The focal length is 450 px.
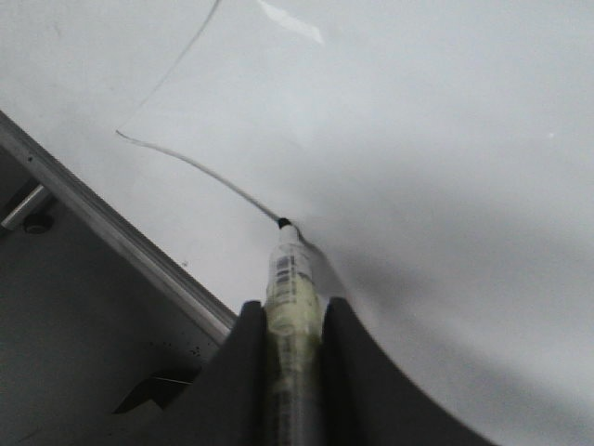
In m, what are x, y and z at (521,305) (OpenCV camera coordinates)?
(0.068, 0.028, 0.141)

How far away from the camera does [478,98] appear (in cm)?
12.9

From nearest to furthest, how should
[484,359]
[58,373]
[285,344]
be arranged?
1. [285,344]
2. [484,359]
3. [58,373]

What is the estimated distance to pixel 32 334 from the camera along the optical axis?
1.210 metres

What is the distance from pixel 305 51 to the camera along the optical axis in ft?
0.507

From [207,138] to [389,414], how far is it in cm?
14.8

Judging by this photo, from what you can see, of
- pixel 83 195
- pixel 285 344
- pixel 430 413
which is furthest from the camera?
pixel 83 195

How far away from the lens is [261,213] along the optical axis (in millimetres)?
189

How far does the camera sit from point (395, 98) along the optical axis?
14.2 cm

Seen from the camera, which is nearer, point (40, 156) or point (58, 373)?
point (40, 156)

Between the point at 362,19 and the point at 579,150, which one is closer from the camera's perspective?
the point at 579,150

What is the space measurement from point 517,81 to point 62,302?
4.319 ft

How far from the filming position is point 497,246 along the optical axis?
139 millimetres

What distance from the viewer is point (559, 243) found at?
129 millimetres

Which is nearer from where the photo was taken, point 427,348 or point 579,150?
point 579,150

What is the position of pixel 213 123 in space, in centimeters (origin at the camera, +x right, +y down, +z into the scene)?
(-3.6, -3.7, 18.8)

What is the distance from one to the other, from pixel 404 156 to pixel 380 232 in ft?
0.095

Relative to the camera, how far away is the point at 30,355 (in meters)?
1.196

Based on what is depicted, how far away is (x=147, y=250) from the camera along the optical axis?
0.750 feet

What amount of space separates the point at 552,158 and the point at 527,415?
0.284ft

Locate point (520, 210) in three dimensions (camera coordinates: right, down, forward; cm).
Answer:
(6.3, -0.1, 13.2)

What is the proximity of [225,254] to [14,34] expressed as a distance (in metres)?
0.170

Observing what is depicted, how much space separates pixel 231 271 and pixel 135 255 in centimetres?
5.8
